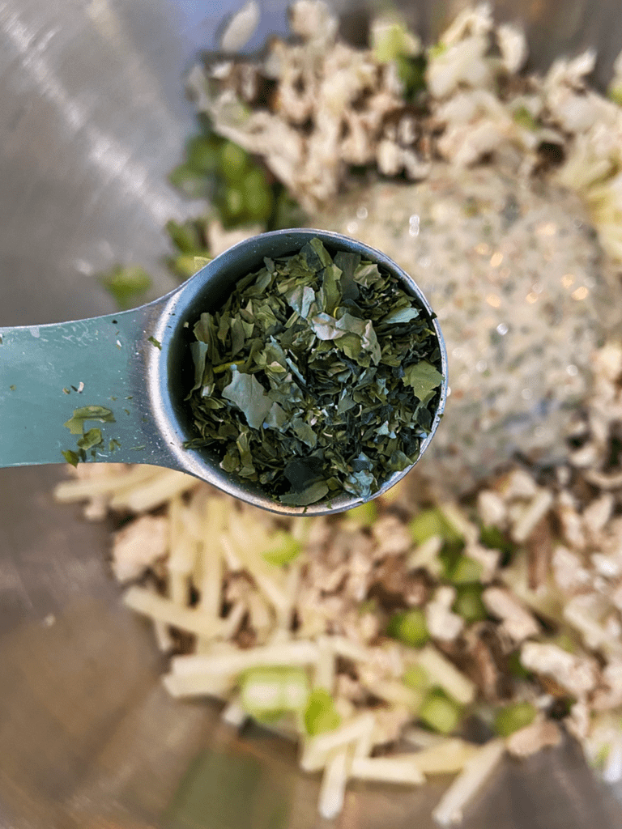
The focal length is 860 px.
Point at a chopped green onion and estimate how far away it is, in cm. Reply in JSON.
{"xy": [274, 691], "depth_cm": 13.8}
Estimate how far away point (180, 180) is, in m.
0.16
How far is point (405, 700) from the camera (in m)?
0.14
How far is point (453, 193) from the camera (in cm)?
15.6
